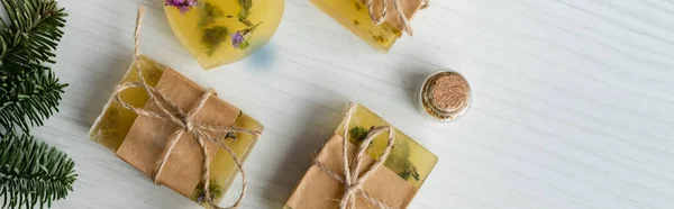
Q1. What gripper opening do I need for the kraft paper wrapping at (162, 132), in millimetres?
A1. 46 mm

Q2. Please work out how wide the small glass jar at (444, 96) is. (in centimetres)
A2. 3.0 cm

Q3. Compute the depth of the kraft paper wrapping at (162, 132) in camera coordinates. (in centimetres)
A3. 57.8 cm

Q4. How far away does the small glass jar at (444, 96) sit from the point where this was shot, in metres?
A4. 0.594 m

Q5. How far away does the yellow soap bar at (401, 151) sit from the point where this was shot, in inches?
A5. 23.4 in

